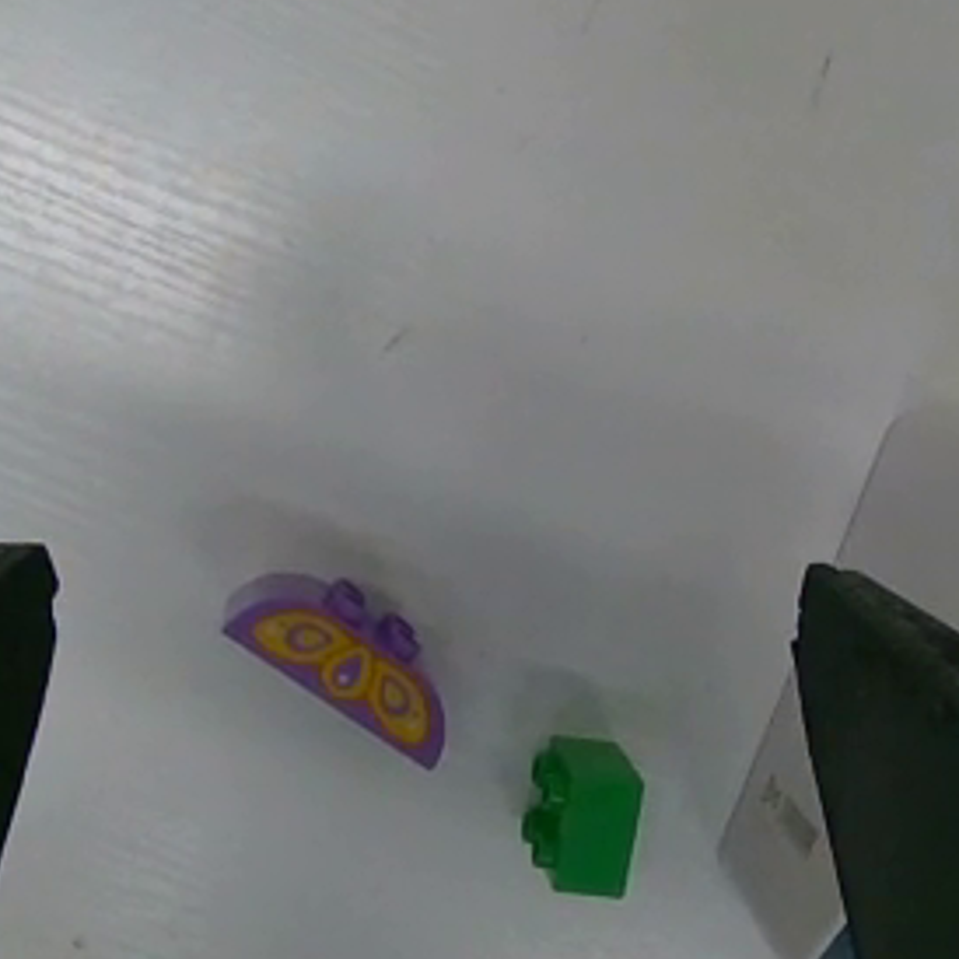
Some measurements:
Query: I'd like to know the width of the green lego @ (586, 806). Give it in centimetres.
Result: 2.8cm
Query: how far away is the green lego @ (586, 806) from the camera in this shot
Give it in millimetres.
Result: 348mm
